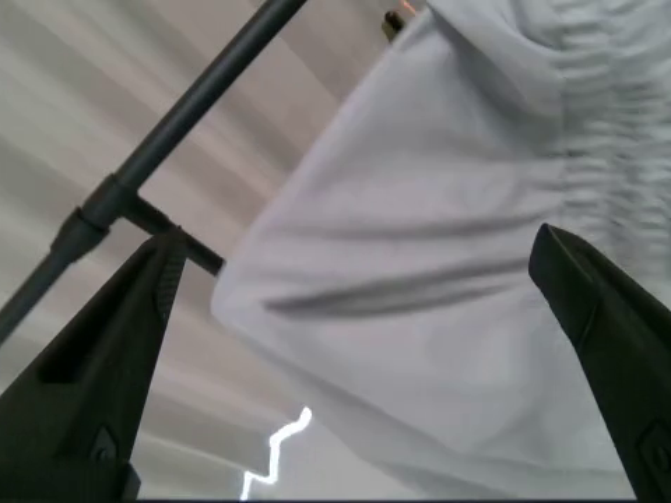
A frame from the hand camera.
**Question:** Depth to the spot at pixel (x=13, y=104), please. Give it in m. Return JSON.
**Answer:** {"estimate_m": 0.880}

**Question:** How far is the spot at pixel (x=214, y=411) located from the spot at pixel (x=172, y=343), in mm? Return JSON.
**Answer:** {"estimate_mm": 371}

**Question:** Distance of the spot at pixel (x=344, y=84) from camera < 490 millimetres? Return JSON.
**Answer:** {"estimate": false}

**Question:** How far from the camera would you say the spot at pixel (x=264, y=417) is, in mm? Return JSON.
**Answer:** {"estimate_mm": 1640}

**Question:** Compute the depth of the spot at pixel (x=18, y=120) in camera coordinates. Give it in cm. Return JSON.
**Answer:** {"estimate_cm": 89.8}

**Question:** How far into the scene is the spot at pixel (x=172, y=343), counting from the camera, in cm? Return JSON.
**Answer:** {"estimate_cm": 127.8}

